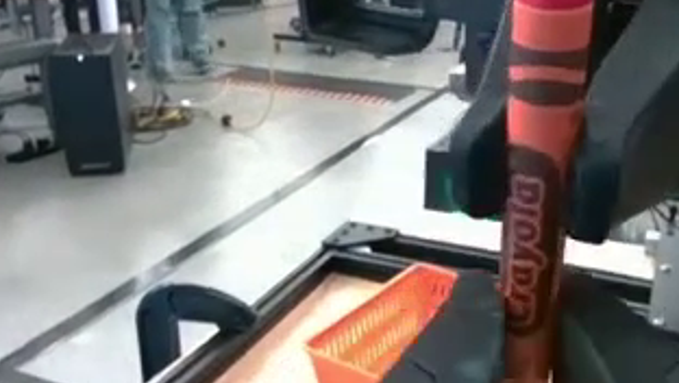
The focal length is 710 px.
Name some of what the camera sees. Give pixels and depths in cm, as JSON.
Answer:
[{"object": "red-orange crayon", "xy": [532, 201], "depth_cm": 8.2}]

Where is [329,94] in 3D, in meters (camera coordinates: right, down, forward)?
(-0.048, -0.681, 5.031)

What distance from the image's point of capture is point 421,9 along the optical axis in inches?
6.95

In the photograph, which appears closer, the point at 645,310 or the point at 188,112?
the point at 645,310

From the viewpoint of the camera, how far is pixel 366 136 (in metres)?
4.16

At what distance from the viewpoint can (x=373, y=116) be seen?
14.745 ft

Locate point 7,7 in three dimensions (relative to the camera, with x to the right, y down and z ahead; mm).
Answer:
(-1652, -935, 3868)

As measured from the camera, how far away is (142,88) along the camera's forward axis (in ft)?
15.70

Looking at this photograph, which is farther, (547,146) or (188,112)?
(188,112)

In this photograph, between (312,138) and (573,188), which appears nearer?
(573,188)

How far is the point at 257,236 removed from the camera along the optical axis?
294.2 cm

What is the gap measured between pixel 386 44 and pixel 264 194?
3.18 metres

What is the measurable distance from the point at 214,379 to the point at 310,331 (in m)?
0.09

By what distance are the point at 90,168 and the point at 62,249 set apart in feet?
2.73

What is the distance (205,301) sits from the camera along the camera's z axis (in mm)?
584

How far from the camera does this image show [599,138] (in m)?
0.08

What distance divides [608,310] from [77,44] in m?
3.80

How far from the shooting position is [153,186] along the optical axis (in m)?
3.49
